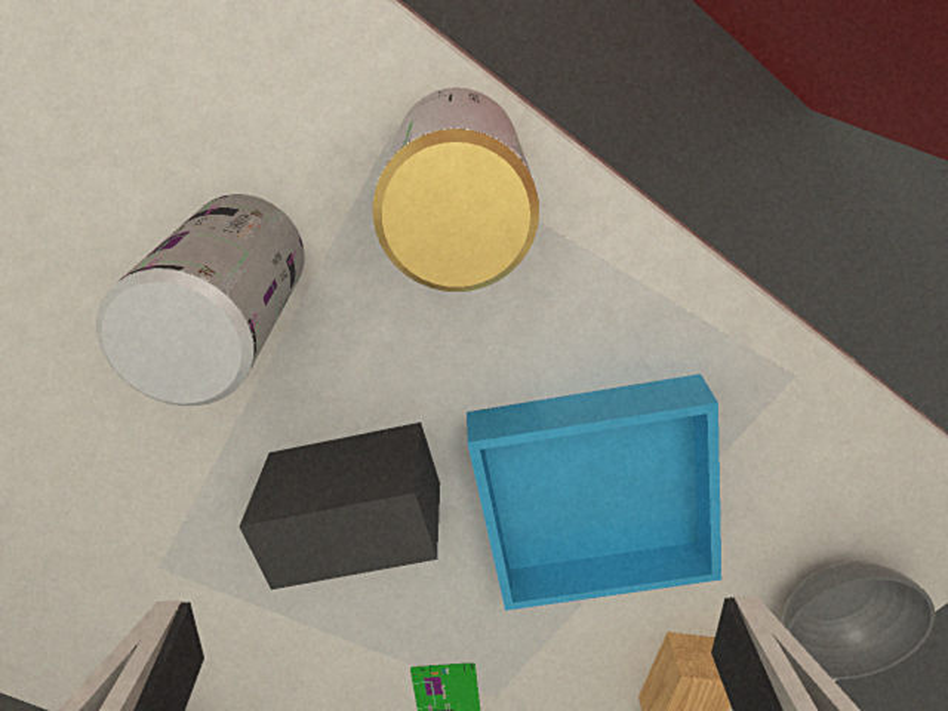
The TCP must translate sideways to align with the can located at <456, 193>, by 1 mm left.
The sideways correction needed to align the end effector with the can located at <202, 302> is 106 mm left.
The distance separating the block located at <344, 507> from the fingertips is 330 mm.
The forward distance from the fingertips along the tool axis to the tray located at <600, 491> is 325 mm.
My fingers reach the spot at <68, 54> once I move 197 mm left, 36 mm up and 330 mm forward.
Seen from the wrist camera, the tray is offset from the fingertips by 96 mm right.
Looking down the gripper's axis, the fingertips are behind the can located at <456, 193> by 207 mm.
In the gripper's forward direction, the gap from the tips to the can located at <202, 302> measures 207 mm.
